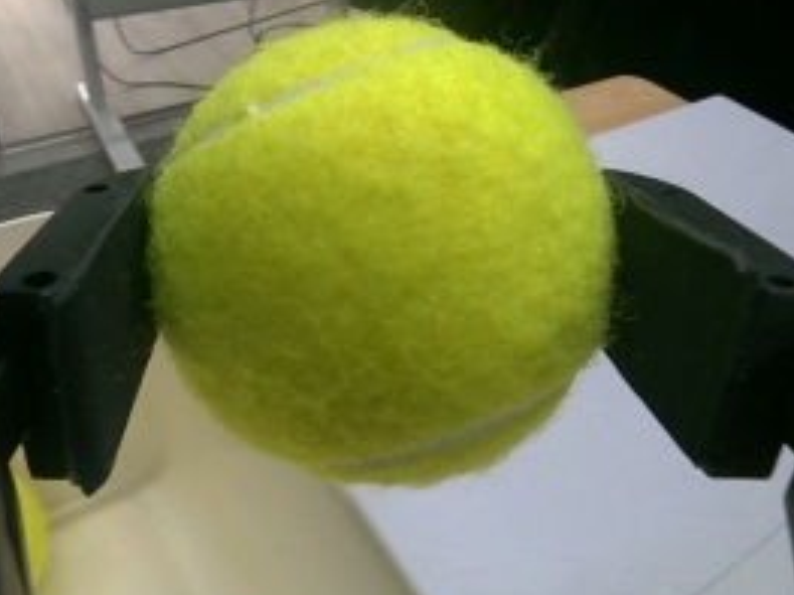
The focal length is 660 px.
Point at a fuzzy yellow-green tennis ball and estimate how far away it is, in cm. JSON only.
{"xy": [381, 215], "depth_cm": 8.1}
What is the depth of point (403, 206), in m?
0.081
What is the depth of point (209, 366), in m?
0.096
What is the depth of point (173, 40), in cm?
225.2
